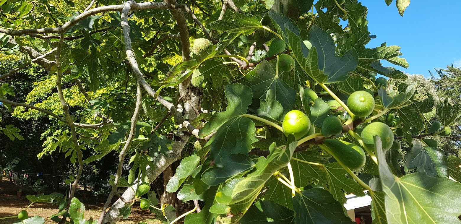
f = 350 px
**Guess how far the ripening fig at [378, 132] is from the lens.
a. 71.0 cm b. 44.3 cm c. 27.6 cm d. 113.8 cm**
b.

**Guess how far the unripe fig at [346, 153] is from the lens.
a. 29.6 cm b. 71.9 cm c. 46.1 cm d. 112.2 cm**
c.

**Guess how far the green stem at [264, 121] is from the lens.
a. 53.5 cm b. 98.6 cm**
a.

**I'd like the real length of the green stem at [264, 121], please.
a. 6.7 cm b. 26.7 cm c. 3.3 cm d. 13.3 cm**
a.

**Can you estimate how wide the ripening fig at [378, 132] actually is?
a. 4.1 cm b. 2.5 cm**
a.

